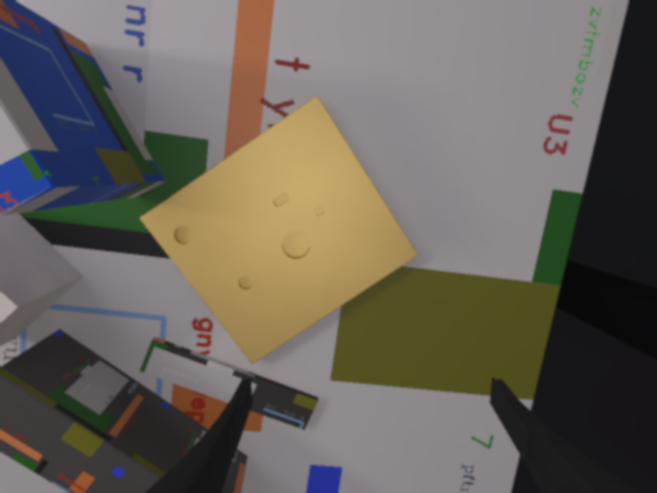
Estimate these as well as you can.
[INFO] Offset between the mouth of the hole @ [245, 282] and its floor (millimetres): 4 mm
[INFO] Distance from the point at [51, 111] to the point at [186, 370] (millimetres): 168 mm
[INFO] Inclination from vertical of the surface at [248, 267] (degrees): 90 deg
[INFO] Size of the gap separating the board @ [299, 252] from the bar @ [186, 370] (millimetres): 9 mm
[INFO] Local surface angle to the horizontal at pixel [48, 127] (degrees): 90 deg
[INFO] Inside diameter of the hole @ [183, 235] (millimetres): 11 mm
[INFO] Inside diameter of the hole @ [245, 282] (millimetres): 8 mm
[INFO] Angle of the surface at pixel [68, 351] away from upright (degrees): 0 deg
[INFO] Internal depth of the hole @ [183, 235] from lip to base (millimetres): 4 mm
